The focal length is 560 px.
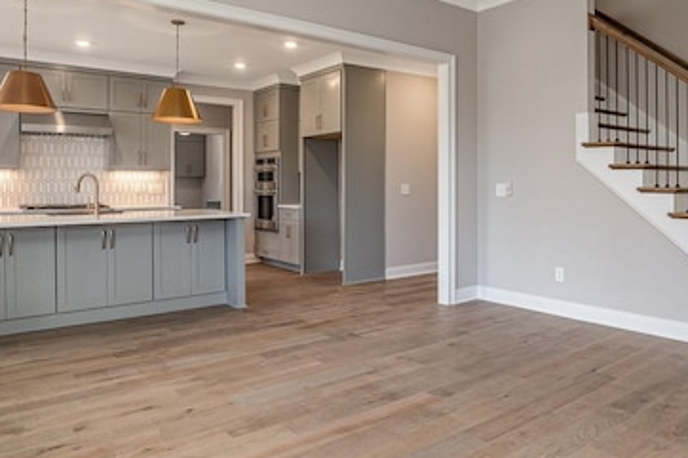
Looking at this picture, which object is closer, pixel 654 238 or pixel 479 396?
pixel 479 396

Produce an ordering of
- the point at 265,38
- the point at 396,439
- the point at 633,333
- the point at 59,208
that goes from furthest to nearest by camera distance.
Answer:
the point at 59,208 > the point at 265,38 > the point at 633,333 > the point at 396,439

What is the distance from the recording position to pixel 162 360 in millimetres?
3936

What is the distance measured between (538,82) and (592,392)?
2.85 metres

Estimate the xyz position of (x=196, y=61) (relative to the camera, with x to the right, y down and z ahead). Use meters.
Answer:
(-1.78, -2.10, 7.35)

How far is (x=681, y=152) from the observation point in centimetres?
486

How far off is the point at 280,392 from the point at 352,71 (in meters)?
4.47

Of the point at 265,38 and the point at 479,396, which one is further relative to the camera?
the point at 265,38

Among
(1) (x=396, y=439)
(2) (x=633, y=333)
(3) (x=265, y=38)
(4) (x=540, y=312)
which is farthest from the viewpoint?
(3) (x=265, y=38)

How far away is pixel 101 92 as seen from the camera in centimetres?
755

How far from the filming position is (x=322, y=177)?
25.1 ft

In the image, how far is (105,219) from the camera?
4.95m

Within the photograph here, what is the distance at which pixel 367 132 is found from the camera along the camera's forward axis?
687 centimetres

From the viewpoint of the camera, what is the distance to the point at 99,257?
5.05 m

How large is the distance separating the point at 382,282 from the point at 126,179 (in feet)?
12.4

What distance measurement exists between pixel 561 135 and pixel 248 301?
3.40m

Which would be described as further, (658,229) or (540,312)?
(540,312)

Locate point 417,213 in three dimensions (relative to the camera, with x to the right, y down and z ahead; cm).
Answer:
(99, -20, 736)

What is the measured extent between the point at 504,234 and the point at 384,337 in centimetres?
168

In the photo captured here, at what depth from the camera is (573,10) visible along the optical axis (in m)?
4.38

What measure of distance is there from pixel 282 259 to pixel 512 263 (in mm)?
3822

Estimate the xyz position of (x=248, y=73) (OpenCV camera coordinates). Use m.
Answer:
(-1.26, -2.15, 7.95)

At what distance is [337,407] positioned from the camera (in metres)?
2.96
